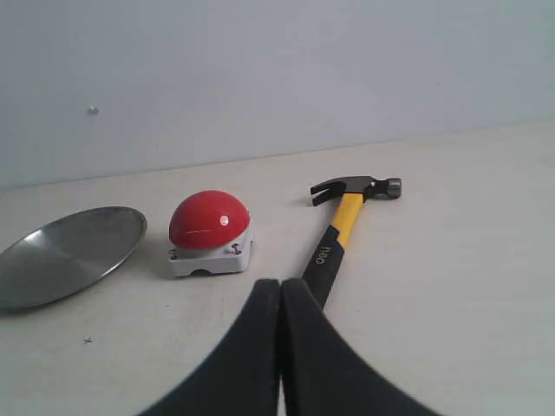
> Along the viewing direction, how far away is the hammer near (341, 228)? (Unit: cm) Reply in plain English.
The hammer near (341, 228) is at a depth of 46.2 centimetres.
> Estimate how far from the lens the red button near (208, 231) is. (Unit: cm) Reply in plain English.
Measured from the camera, the red button near (208, 231) is 45.0 centimetres away.
> Between the plate near (66, 254) and the spot at (338, 44), how far is it? (Unit: cm) Reply in plain English.
Taking depth into account, the spot at (338, 44) and the plate near (66, 254) are 47.9 centimetres apart.
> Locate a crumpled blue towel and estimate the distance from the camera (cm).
I can't see the crumpled blue towel here.
